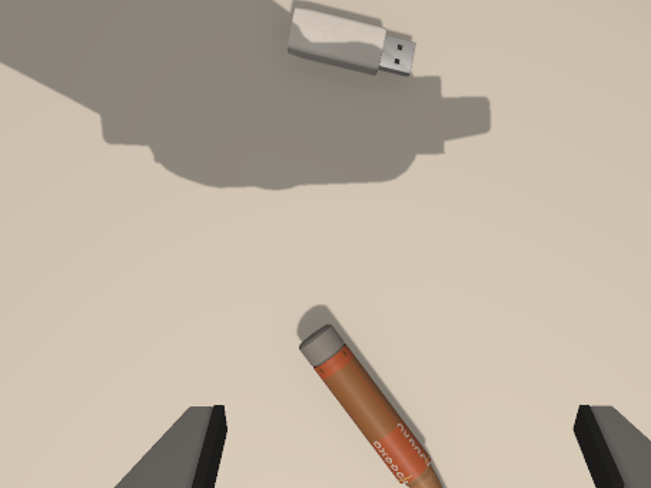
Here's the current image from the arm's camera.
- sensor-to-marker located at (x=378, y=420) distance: 22.6 centimeters
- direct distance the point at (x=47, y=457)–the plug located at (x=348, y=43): 18.8 centimeters
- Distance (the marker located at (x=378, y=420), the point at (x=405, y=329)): 3.7 centimeters
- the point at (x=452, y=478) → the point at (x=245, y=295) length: 10.8 centimeters
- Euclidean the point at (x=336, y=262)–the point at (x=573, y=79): 11.9 centimeters
